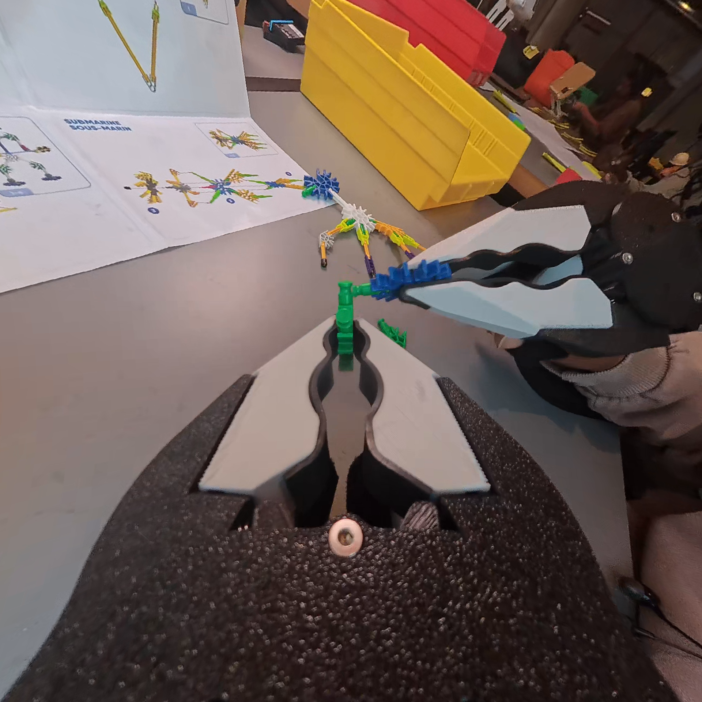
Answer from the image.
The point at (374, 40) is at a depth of 44.8 centimetres.
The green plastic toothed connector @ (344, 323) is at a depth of 12.2 centimetres.
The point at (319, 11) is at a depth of 35.3 centimetres.
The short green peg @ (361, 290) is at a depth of 13.6 centimetres.
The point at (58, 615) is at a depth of 10.3 centimetres.
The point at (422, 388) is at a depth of 9.2 centimetres.
